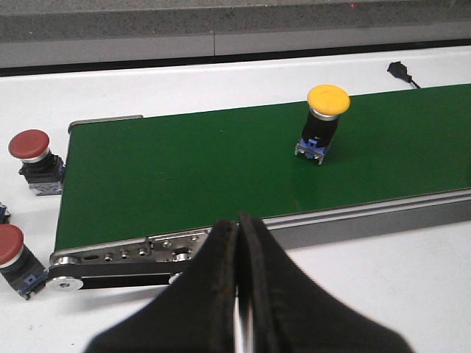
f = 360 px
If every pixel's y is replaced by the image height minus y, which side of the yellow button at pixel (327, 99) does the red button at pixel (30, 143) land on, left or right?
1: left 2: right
1
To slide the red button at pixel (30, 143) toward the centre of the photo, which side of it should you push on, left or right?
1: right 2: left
2
